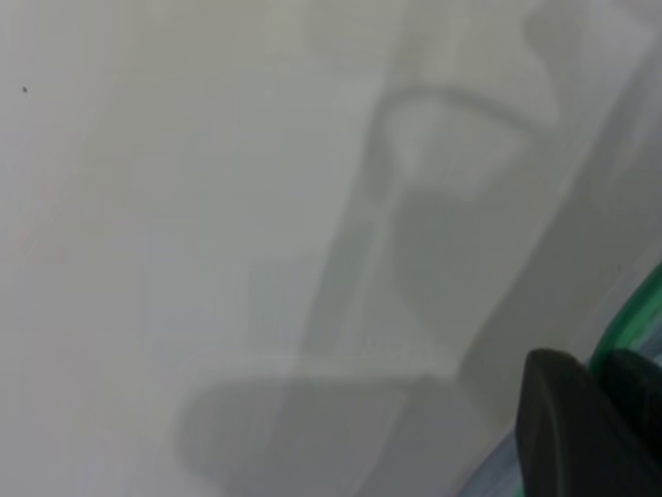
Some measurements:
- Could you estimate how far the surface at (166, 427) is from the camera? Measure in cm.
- About 17.9 centimetres.
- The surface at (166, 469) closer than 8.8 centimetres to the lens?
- no
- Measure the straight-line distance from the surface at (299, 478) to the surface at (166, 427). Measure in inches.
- Roughly 1.6 inches in a straight line.
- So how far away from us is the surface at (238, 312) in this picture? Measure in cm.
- It's 18.5 centimetres away.
